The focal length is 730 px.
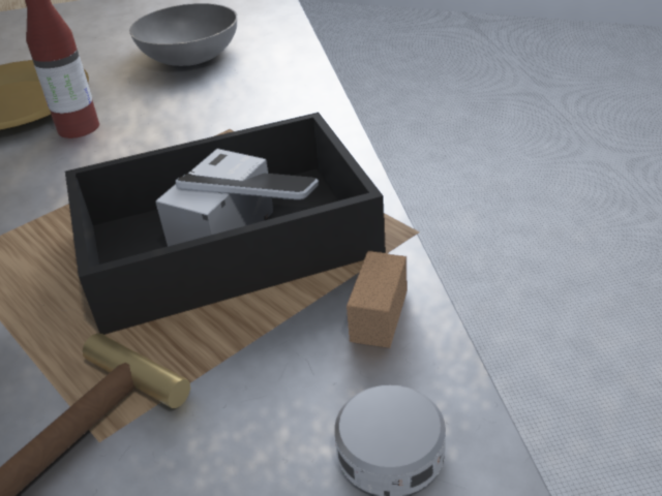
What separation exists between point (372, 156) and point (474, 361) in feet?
1.202

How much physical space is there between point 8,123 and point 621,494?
3.684 feet

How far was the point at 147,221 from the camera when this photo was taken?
0.854 metres

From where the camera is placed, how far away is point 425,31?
110.22 inches

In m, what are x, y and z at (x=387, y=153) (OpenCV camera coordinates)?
(0.163, -0.273, 2.119)

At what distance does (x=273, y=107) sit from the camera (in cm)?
106.3

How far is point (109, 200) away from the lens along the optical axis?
0.845 m

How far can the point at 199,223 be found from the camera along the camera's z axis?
2.448 ft

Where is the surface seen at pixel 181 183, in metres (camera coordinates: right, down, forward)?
(-0.155, -0.067, 0.764)

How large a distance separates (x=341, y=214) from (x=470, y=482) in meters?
0.288

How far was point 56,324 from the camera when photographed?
72.9 centimetres

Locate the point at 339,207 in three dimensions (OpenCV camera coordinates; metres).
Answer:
(0.009, -0.040, 0.723)

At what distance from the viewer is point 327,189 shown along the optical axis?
0.879 metres

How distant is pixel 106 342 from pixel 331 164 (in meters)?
0.331

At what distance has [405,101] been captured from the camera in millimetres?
2361

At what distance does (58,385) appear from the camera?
665 millimetres

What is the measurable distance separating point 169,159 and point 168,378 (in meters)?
0.306
